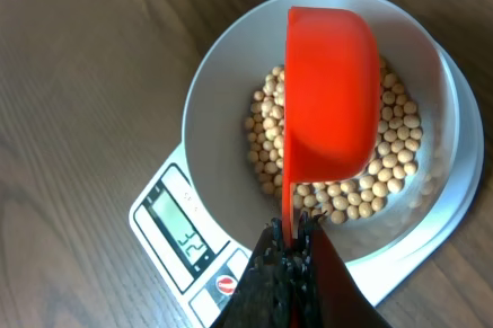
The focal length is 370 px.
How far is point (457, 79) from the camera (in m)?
0.178
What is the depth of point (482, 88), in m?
0.208
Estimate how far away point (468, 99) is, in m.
0.177
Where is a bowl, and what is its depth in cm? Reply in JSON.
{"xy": [245, 54], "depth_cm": 18.7}
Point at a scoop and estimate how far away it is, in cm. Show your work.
Location: (333, 53)
Edges: (284, 125), (376, 127)
Size in pixels = √((376 - 284)² + (127 - 125)²) = 92 px
Physical size ≈ 2.7 cm
Depth = focal length · physical size / size in pixels = 370 · 2.7 / 92 = 10.9 cm
